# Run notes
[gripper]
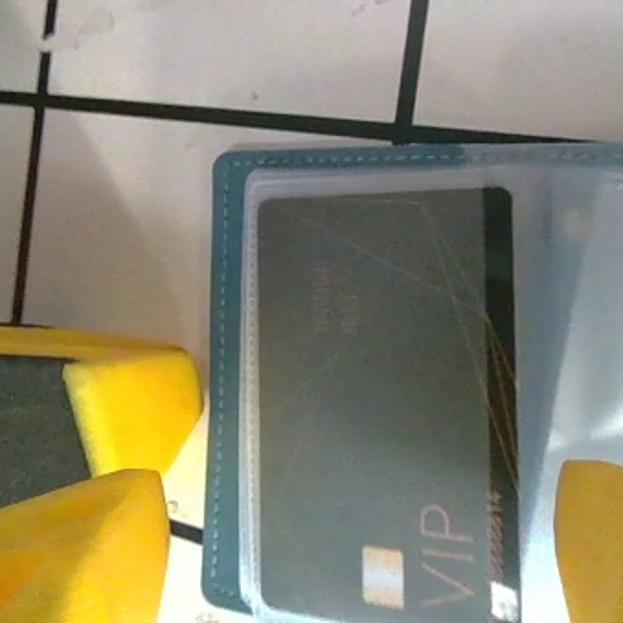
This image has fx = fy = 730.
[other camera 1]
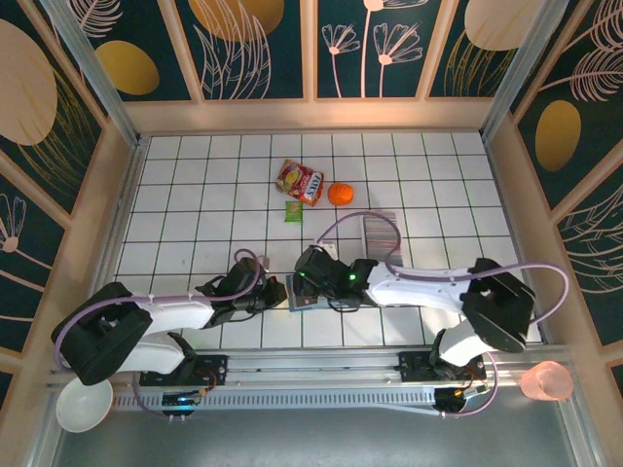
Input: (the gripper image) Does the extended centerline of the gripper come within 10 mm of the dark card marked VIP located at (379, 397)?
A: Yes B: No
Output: B: No
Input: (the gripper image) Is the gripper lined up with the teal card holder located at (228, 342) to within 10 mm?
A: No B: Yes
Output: A: No
